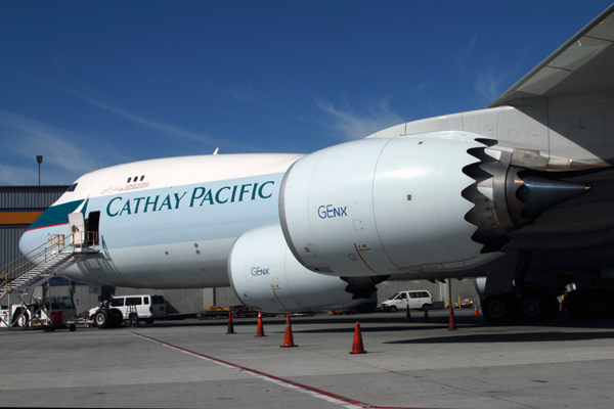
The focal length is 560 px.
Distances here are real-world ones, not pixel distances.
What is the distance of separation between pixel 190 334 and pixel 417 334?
798cm

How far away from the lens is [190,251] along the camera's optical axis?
2027cm

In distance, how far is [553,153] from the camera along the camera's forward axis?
12.0 meters

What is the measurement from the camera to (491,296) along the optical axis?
17719mm

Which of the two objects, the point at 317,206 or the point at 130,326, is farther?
the point at 130,326

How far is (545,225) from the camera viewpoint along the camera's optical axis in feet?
47.9

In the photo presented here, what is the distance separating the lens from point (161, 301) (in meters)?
33.6

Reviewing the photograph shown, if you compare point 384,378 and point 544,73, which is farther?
point 544,73

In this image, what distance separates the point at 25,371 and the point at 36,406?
4129mm

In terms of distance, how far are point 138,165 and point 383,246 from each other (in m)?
14.6

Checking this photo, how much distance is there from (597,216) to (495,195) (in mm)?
4784

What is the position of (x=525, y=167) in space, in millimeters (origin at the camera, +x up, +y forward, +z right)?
(764, 11469, 4469)

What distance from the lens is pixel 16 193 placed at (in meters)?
47.6

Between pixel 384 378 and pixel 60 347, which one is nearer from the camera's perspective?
pixel 384 378

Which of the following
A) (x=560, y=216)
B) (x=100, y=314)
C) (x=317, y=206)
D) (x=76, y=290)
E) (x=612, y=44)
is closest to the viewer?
(x=612, y=44)

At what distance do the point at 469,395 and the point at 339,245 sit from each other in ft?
20.0

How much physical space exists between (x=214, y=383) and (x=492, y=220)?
6.37 metres

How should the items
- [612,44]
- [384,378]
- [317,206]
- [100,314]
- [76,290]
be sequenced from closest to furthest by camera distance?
1. [384,378]
2. [612,44]
3. [317,206]
4. [100,314]
5. [76,290]

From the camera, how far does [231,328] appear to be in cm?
1881

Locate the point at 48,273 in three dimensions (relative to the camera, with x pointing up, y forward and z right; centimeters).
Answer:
(-297, 2408, -1110)

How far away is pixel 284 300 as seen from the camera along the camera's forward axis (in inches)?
617

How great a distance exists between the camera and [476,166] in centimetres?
1109

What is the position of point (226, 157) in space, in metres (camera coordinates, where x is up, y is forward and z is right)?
(1.76, 21.16, -3.03)
